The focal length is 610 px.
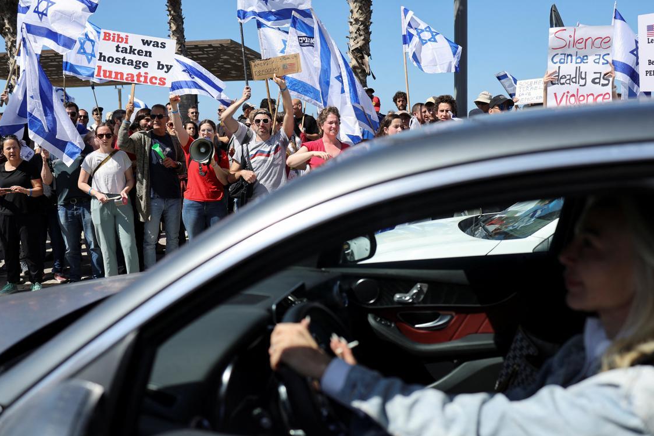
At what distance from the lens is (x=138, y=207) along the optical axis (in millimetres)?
7311

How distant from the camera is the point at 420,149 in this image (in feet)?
3.92

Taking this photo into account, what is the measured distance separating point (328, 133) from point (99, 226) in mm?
2876

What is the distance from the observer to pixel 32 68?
7789 millimetres

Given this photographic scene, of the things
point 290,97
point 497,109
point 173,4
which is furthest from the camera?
point 173,4

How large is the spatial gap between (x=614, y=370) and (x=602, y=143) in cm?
49

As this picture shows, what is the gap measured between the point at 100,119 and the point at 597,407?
12333 millimetres

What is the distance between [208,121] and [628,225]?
286 inches

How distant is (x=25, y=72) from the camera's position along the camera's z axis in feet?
25.5

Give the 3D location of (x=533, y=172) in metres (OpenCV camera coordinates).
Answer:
(0.38, -0.08, 1.11)

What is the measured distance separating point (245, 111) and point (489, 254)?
359 inches

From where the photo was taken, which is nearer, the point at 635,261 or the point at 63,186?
the point at 635,261

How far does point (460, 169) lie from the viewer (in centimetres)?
113

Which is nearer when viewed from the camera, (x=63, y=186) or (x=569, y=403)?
(x=569, y=403)

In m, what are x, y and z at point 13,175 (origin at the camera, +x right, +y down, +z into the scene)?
(-3.81, -0.52, 7.37)

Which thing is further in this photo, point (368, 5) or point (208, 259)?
point (368, 5)

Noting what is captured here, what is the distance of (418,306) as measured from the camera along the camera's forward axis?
2691 millimetres

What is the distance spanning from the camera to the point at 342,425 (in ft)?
4.57

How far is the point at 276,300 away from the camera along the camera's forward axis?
1.92 m

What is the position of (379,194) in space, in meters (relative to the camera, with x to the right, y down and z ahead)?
(0.10, -0.04, 1.14)

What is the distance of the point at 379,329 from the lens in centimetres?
231

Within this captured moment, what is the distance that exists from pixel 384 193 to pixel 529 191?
0.27 meters

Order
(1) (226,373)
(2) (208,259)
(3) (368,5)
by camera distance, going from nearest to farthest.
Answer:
(2) (208,259) < (1) (226,373) < (3) (368,5)
